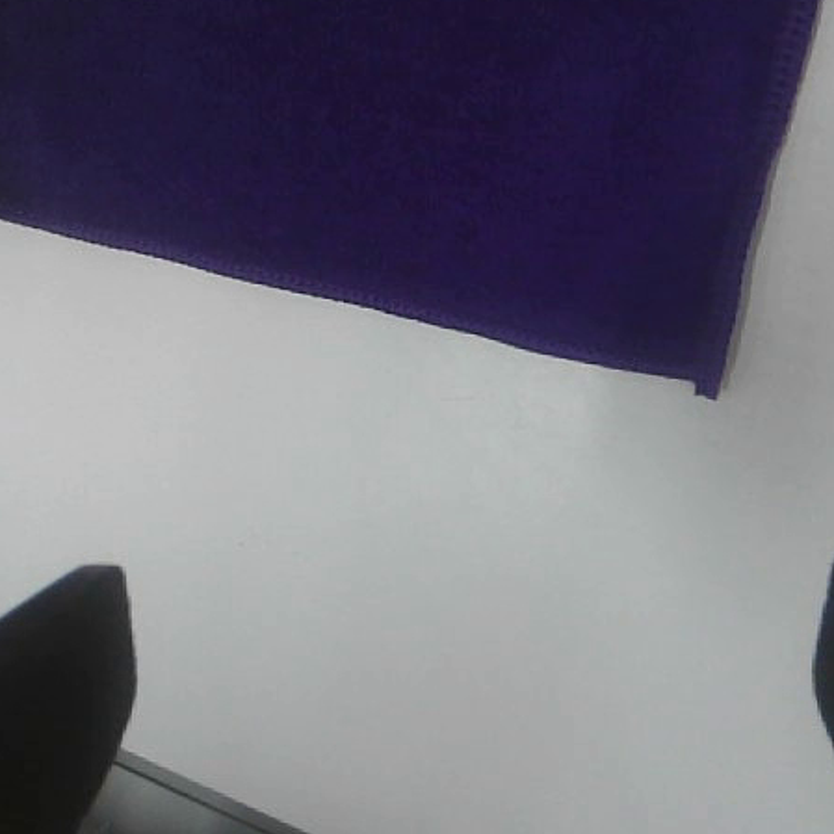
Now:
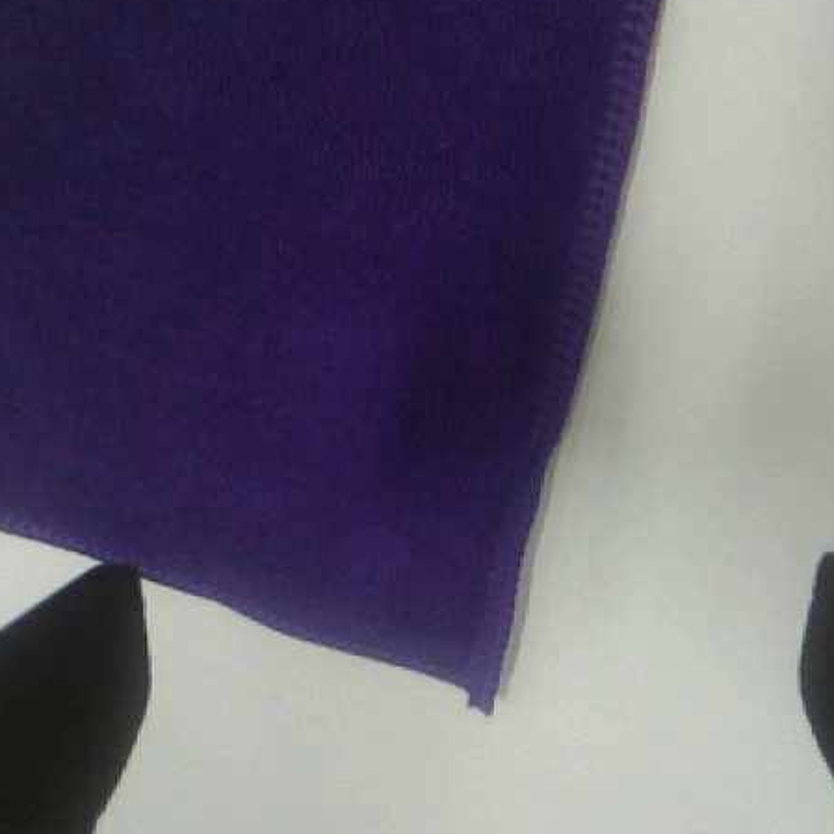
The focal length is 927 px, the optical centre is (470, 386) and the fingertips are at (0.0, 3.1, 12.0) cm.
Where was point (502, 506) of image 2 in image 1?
[727, 210]
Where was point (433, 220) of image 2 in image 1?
out of view
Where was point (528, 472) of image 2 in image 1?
[751, 177]
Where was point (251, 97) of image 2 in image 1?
out of view
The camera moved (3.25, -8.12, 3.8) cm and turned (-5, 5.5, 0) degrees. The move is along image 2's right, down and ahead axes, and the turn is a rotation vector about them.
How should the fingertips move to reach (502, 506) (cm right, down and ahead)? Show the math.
In image 1: (727, 210)
Lens distortion: small
Corrected for the turn = (727, 210) rotated by (5, -5.5, 0) degrees = (638, 129)
Parallax in y = 129 - 506 = -377 px
Pixels from centre = 129 - 386 = -257 px
Depth = (focal length × move down - pixels from centre × move ahead) / parallax = (927 × (-8.12) - (-257) × 3.8) / (-377) = (-7527.24 - (-976.6)) / (-377) = -6550.64 / (-377) = 17.4 cm
Right of the camera = (x - centre x) × depth / focal length = (502 - 470) × 17.4 / 927 = 0.6 cm
Down from the camera = (y - centre y) × depth / focal length = (506 - 386) × 17.4 / 927 = 2.3 cm
Offset = (right, down, depth) - fingertips = (0.6, 2.3, 17.4) - (0.0, 3.1, 12.0) = (0.6, -0.8, 5.4) cm
Between the fingers? no
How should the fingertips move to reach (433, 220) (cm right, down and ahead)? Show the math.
In image 1: out of view, so can't triangulate
Depth by eye ≈ 16.1 cm
Right of the camera = (x - centre x) × depth / focal length = (433 - 470) × 16.1 / 927 = -0.6 cm
Down from the camera = (y - centre y) × depth / focal length = (220 - 386) × 16.1 / 927 = -2.9 cm
Offset = (right, down, depth) - fingertips = (-0.6, -2.9, 16.1) - (0.0, 3.1, 12.0) = (-0.6, -6.0, 4.1) cm
Between the fingers? no
